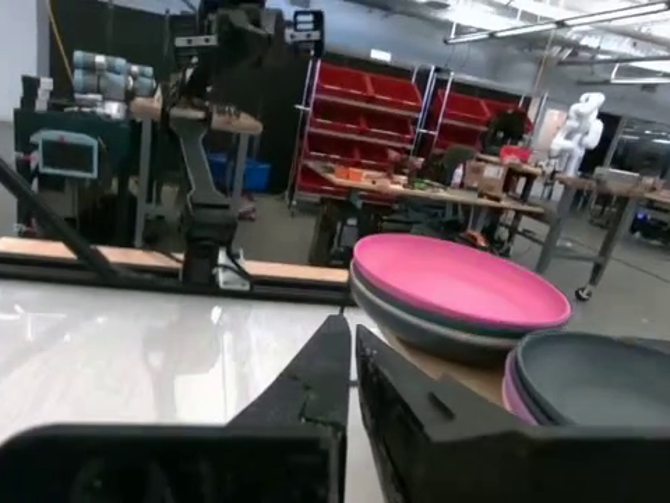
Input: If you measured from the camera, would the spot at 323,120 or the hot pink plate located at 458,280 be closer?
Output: hot pink plate located at 458,280
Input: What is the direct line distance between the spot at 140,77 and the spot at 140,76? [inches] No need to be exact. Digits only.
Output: 2
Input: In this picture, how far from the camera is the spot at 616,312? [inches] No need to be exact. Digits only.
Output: 141
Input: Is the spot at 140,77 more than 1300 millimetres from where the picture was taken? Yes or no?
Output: yes
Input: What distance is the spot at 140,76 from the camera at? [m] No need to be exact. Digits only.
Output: 2.87
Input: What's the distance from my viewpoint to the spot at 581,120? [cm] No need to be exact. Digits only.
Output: 319
